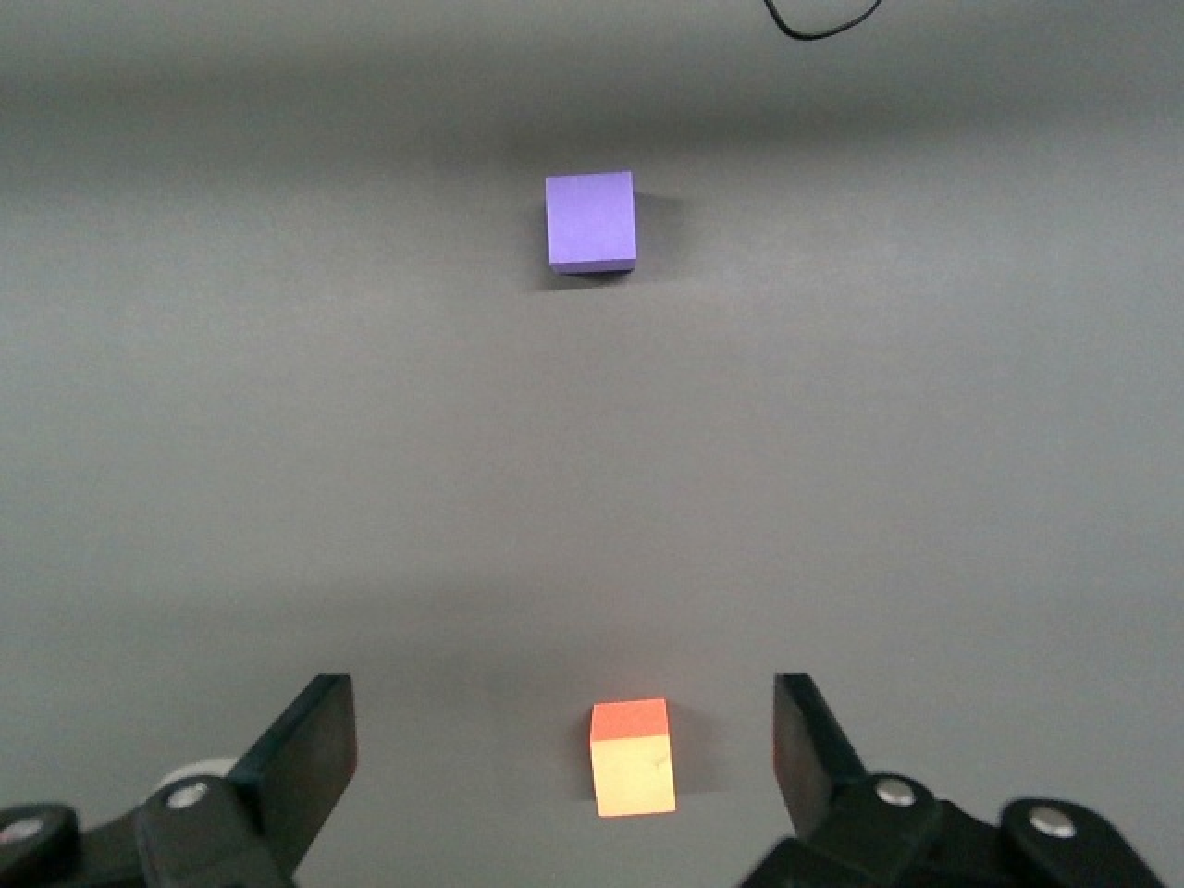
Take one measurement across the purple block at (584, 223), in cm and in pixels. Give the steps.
Real size ≈ 6.0 cm
Edges: (549, 225), (634, 221)
Size in pixels = √((634 − 549)² + (225 − 221)²) = 85 px
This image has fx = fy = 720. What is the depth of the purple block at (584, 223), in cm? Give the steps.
Distance from the camera = focal length × real size ÷ size in pixels = 720 × 6.0 ÷ 85 = 50.8 cm
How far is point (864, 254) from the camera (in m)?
0.554
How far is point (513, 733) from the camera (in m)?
0.604
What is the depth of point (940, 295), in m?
0.555
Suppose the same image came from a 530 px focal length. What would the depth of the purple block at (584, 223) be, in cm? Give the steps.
Distance from the camera = focal length × real size ÷ size in pixels = 530 × 6.0 ÷ 85 = 37.4 cm
